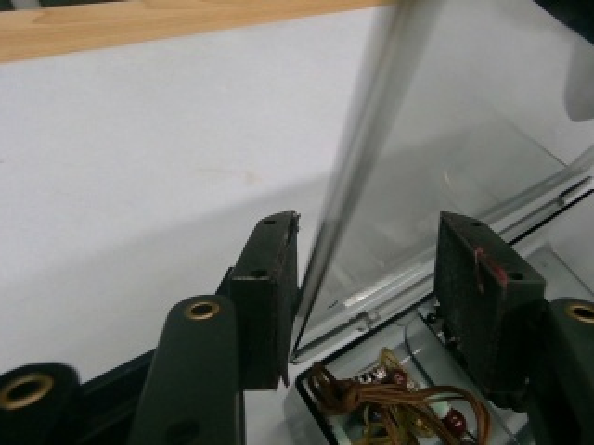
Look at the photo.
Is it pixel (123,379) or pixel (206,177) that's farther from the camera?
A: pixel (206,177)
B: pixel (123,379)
A
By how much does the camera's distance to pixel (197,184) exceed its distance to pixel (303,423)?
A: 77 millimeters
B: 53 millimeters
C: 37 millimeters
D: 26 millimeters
A
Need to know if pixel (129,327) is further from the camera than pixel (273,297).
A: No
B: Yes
B
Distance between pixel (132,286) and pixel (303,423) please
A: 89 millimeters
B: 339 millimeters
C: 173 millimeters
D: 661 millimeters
A
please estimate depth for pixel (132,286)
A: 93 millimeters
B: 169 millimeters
B
